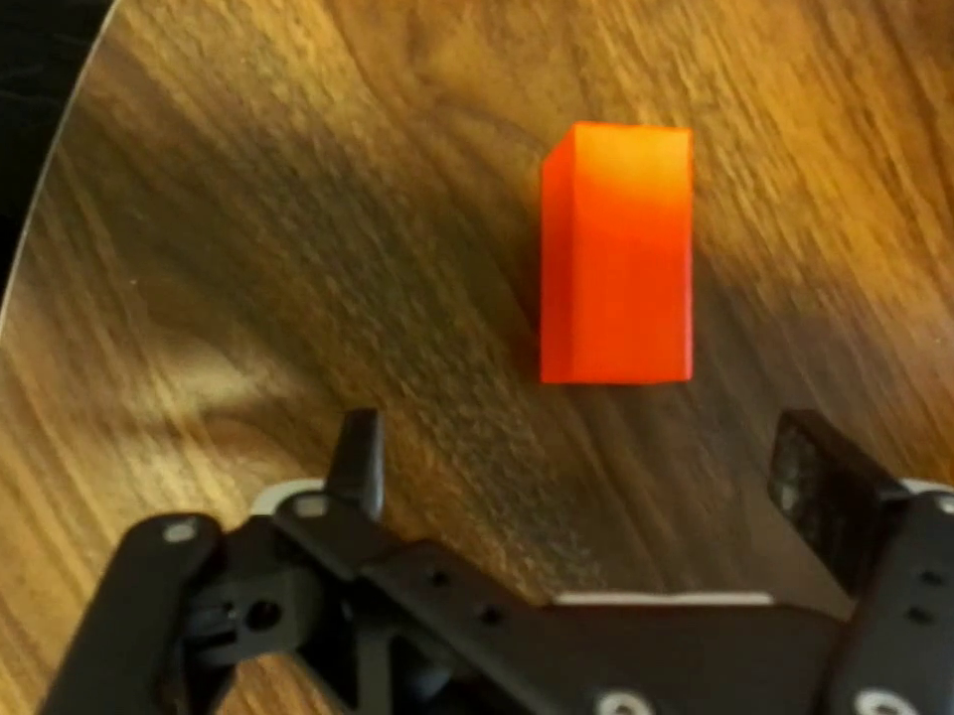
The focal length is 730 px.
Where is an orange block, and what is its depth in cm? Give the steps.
Pixel: (629, 258)
Edge pixels: (615, 384), (617, 124)
Span in the image = √((617 - 615)² + (384 - 124)²) = 260 px
Real span ≈ 6.0 cm
Depth = focal length × real span / span in the image = 730 × 6.0 / 260 = 16.8 cm
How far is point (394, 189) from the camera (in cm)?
19.2
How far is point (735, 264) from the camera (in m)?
0.206
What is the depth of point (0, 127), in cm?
110.5
